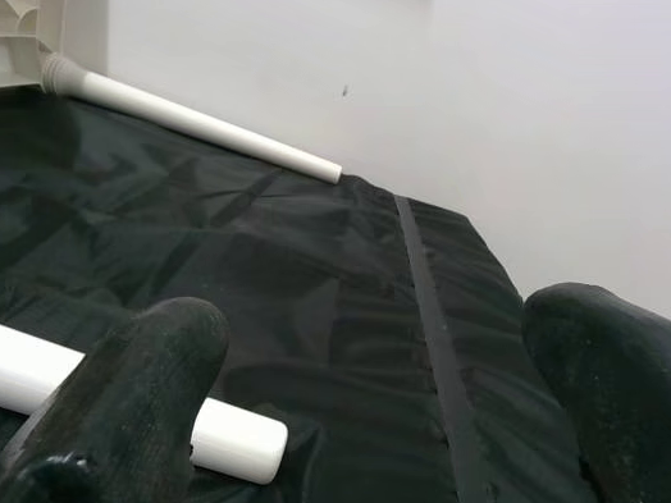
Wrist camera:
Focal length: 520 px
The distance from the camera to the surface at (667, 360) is 0.068m.
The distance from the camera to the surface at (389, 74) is 0.630m.
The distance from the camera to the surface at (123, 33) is 0.629m.
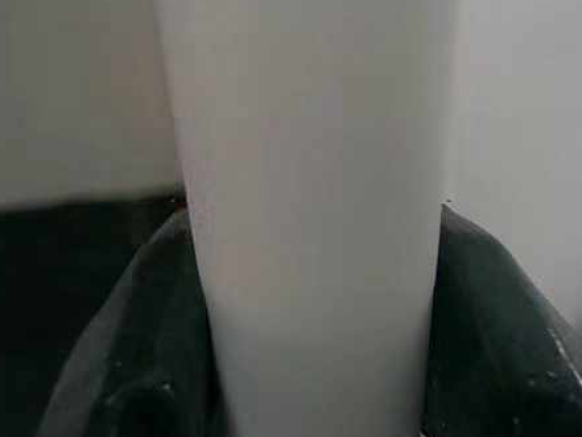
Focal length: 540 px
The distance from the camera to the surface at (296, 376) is 0.067m.
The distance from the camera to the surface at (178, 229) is 0.075m.
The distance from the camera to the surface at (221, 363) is 0.073m.
